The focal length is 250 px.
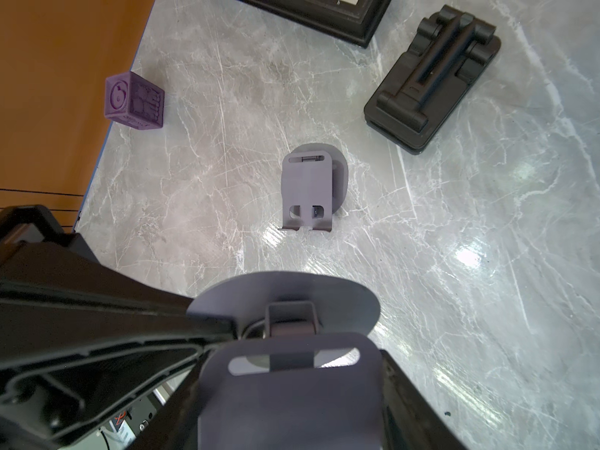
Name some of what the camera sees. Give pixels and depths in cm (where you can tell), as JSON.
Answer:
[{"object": "support plate", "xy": [287, 412]}, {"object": "black folded stand", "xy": [431, 73], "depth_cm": 22.8}, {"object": "phone stand", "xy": [284, 298], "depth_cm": 9.9}]

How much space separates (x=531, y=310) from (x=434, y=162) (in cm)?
14.9

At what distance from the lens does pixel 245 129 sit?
0.34 m

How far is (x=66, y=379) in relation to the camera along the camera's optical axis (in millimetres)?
93

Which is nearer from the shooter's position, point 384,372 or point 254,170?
point 384,372

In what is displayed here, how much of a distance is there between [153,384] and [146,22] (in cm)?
52.9

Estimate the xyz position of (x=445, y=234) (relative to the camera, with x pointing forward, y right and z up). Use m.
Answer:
(0.251, 0.143, -0.008)

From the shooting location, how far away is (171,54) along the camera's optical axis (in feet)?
1.26

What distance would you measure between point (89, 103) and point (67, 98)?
0.101 feet

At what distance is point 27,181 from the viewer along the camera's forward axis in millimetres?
450

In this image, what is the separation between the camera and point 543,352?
22.5cm

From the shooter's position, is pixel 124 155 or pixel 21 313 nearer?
pixel 21 313

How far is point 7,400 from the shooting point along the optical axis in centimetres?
7.8

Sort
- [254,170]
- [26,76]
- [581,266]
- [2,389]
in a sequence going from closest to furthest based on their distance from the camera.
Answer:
1. [2,389]
2. [581,266]
3. [254,170]
4. [26,76]

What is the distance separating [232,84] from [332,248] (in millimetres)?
249

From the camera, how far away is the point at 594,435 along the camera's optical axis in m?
0.21

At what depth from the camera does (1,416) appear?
8.0 centimetres

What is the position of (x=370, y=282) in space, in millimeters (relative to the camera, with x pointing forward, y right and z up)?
(278, 76, -58)
